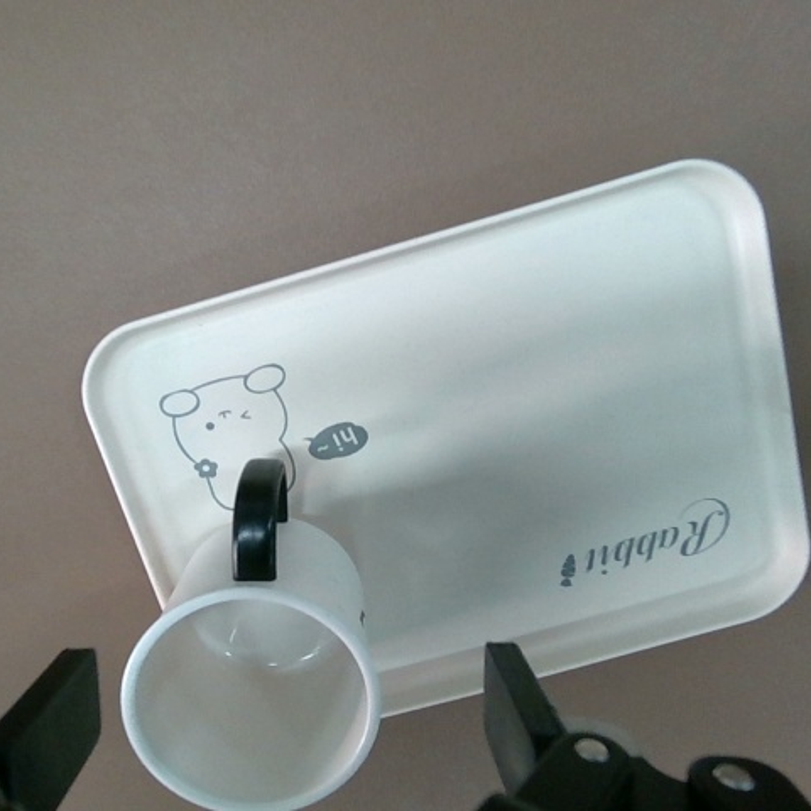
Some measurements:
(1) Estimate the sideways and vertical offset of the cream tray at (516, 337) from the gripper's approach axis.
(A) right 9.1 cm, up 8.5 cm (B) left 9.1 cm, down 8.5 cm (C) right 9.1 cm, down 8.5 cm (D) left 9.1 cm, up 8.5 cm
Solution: (A)
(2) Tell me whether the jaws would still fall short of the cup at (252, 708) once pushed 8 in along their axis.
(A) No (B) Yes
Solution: (A)
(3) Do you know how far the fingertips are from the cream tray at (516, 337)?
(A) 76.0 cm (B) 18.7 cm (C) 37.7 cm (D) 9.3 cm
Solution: (B)
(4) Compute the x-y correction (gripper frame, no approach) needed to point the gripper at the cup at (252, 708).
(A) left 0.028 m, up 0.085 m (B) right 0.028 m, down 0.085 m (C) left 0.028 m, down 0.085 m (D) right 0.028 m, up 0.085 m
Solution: (C)
